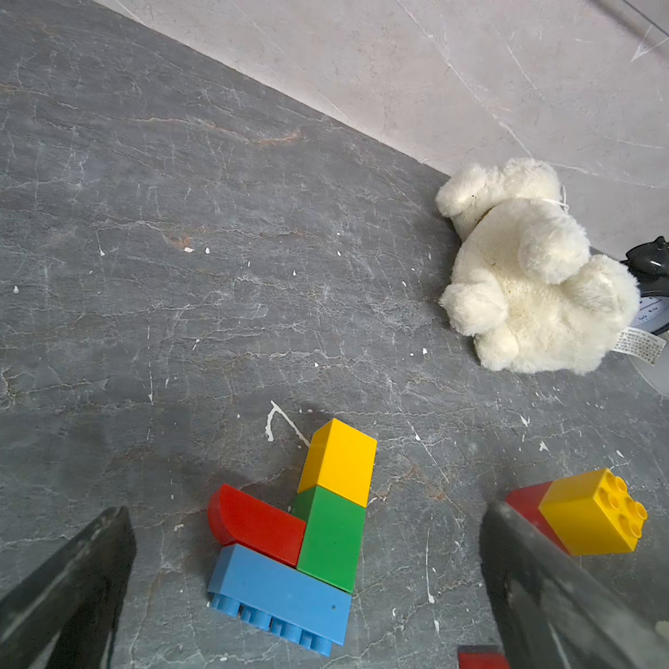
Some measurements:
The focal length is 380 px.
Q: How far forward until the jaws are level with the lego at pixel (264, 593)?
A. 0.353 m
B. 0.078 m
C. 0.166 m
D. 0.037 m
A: D
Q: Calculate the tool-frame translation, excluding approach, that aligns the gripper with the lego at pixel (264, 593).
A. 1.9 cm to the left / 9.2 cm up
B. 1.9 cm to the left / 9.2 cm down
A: B
